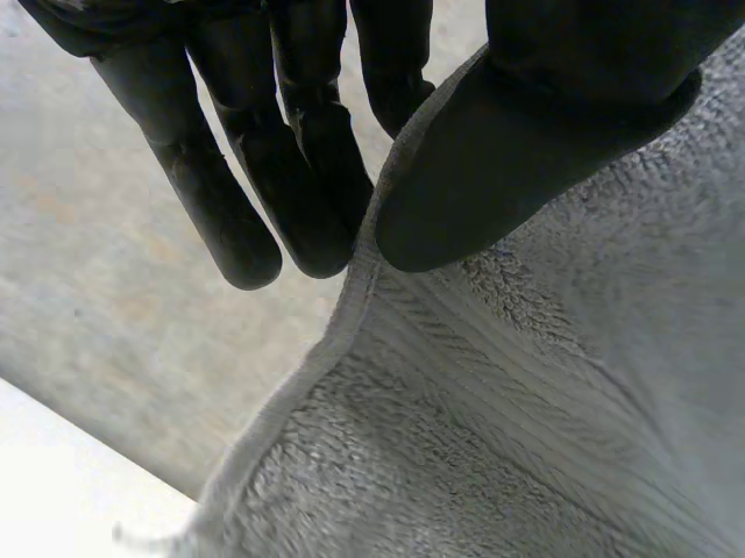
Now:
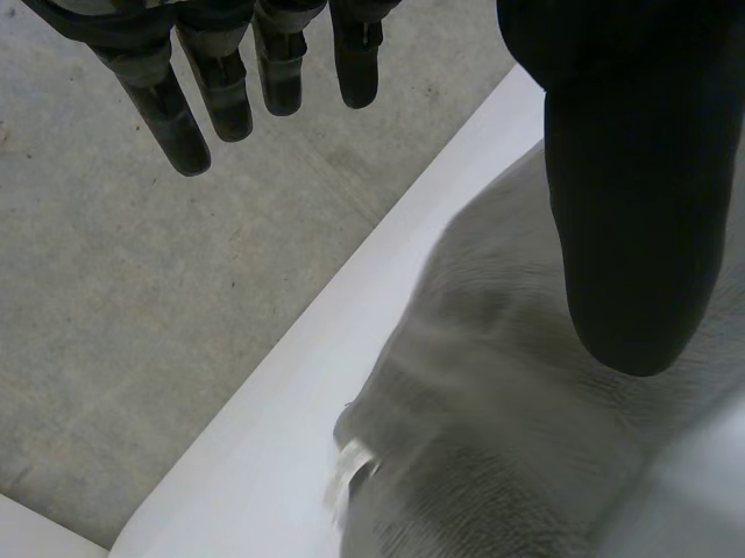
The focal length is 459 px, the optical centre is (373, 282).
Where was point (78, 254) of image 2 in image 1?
[262, 323]
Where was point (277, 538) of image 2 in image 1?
out of view
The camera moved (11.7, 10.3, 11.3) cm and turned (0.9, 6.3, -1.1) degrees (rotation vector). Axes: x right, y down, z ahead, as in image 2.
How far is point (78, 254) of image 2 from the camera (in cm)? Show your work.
Same point in image 1: (262, 323)
Lens distortion: small
Without the rotation = (262, 323) rotated by (-0.9, -6.3, 1.1) degrees = (206, 329)
Disparity in x = 206 - 78 = 128 px
Pixels from centre = 206 - 373 = -167 px
Depth = (focal length * move right - pixels from centre * move ahead) / disparity = (459 * 11.7 - (-167) * 11.3) / 128 = (5370.3 - (-1887.1)) / 128 = 7257.4 / 128 = 56.7 cm
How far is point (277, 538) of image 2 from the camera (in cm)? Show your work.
Same point in image 1: out of view, so can't triangulate
Depth ~ 30.9 cm
